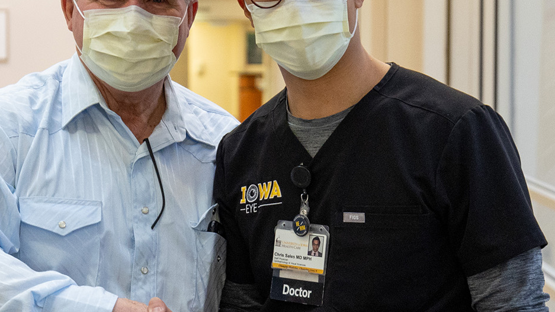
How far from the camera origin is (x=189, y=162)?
168cm

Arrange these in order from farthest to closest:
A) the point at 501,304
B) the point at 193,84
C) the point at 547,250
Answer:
the point at 193,84, the point at 547,250, the point at 501,304

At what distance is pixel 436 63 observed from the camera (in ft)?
16.6

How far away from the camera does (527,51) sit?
4.77 metres

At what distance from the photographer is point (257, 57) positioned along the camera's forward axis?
14288 millimetres

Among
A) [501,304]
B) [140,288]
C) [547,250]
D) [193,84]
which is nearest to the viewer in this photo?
[501,304]

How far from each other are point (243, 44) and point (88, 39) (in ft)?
42.0

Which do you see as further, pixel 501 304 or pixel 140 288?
pixel 140 288

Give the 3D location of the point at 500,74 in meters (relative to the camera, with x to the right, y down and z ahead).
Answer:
(1.18, -0.43, 4.96)

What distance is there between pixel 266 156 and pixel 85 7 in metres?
0.47

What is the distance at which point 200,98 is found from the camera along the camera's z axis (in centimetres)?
187

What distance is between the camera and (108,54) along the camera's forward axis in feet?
5.28

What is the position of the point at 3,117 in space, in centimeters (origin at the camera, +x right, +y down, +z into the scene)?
(-47, -7, 153)

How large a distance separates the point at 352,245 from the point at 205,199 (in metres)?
0.37

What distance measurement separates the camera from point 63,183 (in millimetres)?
1534

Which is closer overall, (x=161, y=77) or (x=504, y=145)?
(x=504, y=145)

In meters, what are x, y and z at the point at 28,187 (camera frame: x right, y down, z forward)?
(-0.43, 0.05, 1.52)

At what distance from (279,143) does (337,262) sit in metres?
0.23

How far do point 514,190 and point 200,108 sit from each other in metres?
0.70

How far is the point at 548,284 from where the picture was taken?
410 cm

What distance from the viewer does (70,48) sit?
968 cm

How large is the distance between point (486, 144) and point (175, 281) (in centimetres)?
59

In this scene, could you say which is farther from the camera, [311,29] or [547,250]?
[547,250]
